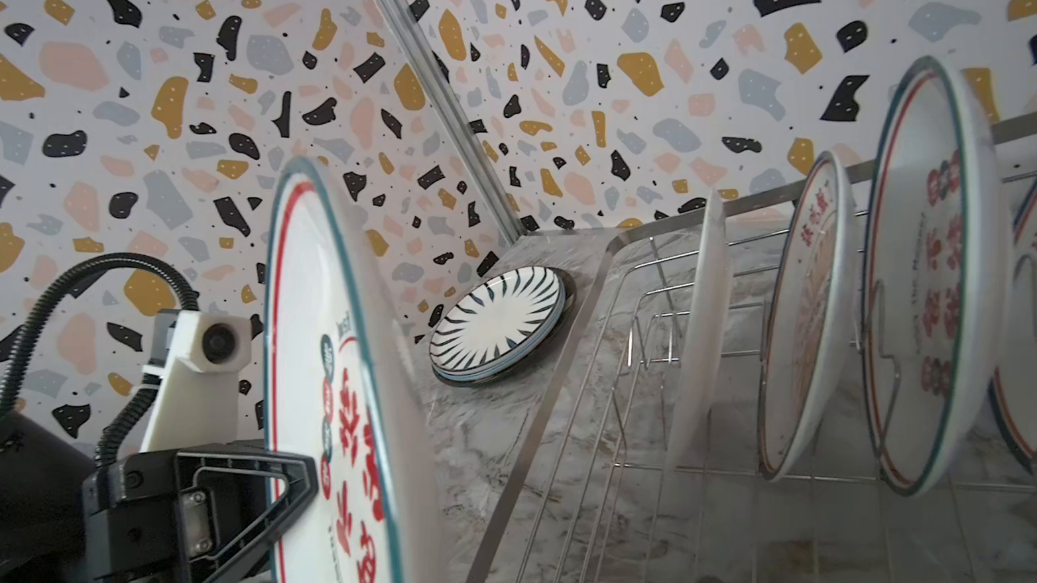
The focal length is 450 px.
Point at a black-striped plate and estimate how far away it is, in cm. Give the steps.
Position in the image: (499, 330)
Edge pixels: (434, 374), (564, 272)
Size in the image = sqrt((564 - 434)^2 + (374 - 272)^2) = 165 px
Physical size: about 21.4 cm
Distance from the camera = focal length * physical size / size in the image = 450 * 21.4 / 165 = 58.4 cm
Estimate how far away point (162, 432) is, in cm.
23.7
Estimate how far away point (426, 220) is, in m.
0.826
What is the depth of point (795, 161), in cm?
48.0
